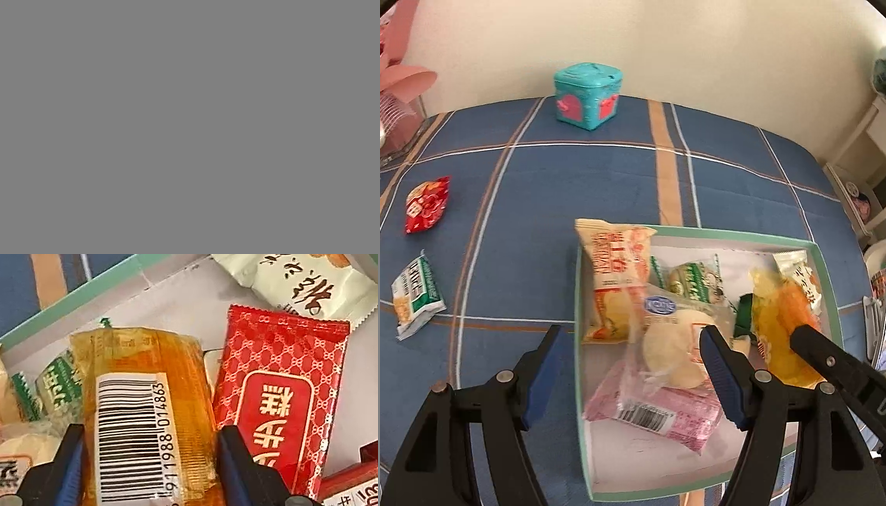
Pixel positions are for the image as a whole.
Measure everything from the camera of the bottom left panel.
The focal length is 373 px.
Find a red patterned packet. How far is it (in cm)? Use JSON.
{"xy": [274, 393], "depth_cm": 15.4}
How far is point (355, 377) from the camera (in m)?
0.17
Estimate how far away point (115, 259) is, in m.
0.27
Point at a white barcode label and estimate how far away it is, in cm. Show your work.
Location: (142, 447)
Opposite edges: (93, 451), (177, 443)
Apparent size = sqrt((177 - 93)**2 + (451 - 443)**2) = 84 px
Actual size ~ 2.4 cm
Distance = focal length * actual size / apparent size = 373 * 2.4 / 84 = 10.7 cm
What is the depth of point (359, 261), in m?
0.19
